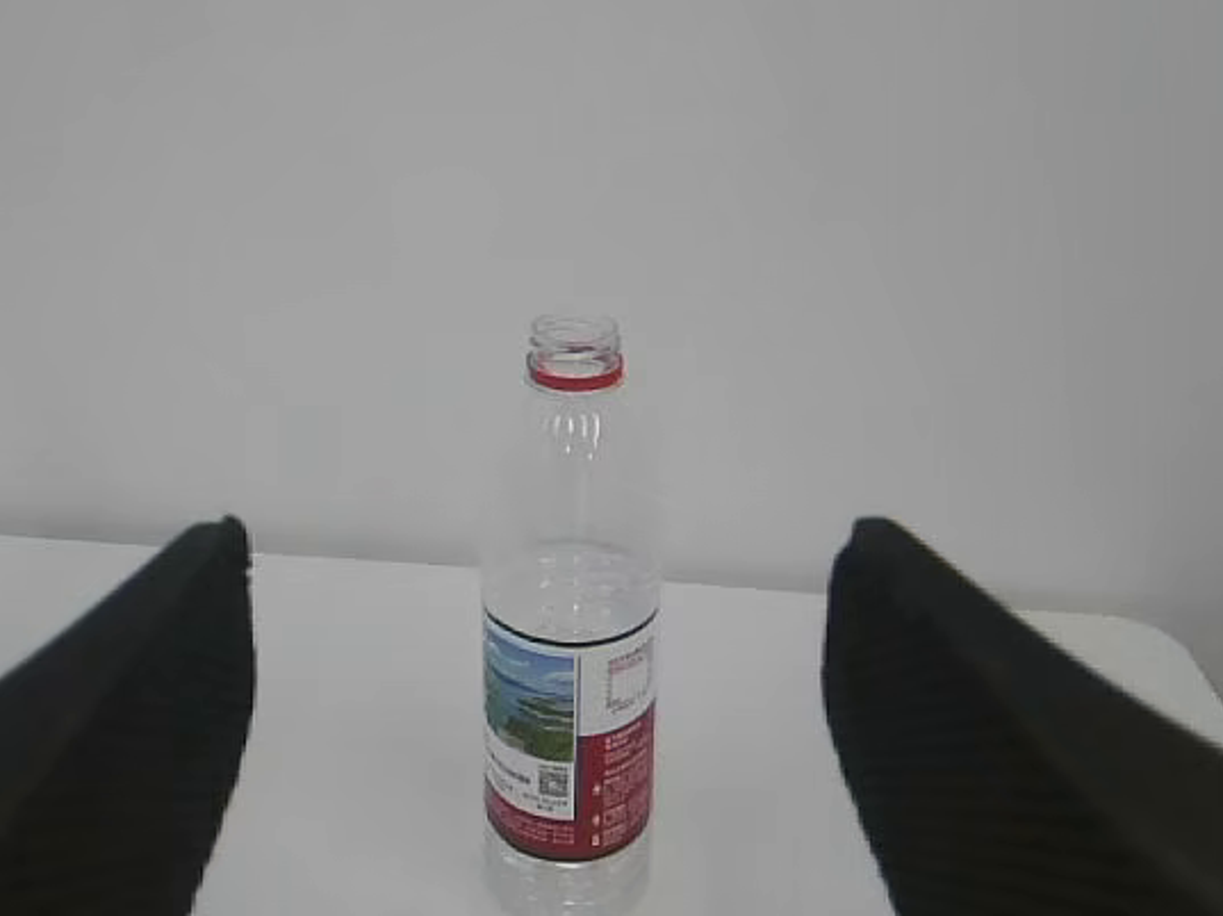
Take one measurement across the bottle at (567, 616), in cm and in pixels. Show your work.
Physical span: about 5.6 cm
Edge pixels: (486, 616), (654, 616)
Span in the image = 654 - 486 = 168 px
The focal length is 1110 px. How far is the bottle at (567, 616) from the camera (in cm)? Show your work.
Depth = focal length * physical span / span in the image = 1110 * 5.6 / 168 = 37.0 cm
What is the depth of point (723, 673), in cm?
54.3
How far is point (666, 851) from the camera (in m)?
0.440
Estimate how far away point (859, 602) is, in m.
0.108
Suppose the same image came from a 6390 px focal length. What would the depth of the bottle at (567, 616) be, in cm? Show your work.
Depth = focal length * physical span / span in the image = 6390 * 5.6 / 168 = 213.0 cm
